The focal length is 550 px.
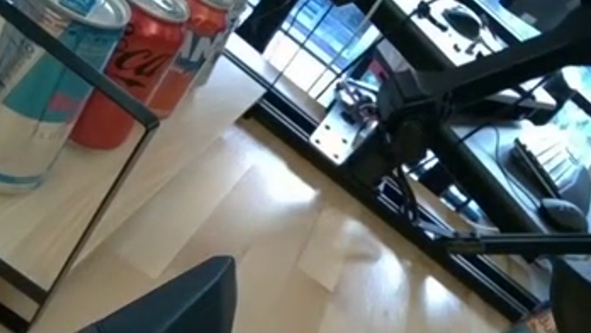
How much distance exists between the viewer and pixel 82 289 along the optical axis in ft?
1.260

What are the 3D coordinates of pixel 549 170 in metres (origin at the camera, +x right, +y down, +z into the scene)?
(0.489, 0.008, 1.020)

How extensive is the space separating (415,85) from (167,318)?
628mm

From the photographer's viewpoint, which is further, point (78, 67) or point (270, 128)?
point (270, 128)

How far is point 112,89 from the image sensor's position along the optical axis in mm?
253

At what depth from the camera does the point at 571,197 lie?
1027mm

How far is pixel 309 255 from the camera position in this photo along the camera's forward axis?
1.839 feet

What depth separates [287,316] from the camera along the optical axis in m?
0.478

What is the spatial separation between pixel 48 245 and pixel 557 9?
0.823m

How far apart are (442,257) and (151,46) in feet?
1.597

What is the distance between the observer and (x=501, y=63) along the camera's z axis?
2.110 feet

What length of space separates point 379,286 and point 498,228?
0.392 m

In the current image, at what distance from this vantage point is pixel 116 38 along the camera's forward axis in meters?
0.305

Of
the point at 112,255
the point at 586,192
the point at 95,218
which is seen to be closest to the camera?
the point at 95,218

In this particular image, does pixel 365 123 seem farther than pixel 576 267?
Yes

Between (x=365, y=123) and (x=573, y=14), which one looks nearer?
(x=573, y=14)

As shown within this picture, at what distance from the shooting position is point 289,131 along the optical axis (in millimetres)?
694

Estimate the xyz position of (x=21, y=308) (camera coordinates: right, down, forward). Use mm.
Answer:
(-161, 84, 334)

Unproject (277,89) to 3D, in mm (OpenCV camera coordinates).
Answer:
(-22, -104, 755)

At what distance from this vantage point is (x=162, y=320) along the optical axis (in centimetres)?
7.6

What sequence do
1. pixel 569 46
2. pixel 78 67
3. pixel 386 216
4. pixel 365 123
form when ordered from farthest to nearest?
1. pixel 365 123
2. pixel 386 216
3. pixel 569 46
4. pixel 78 67

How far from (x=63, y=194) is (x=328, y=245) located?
0.298 meters

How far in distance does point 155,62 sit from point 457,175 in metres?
0.665
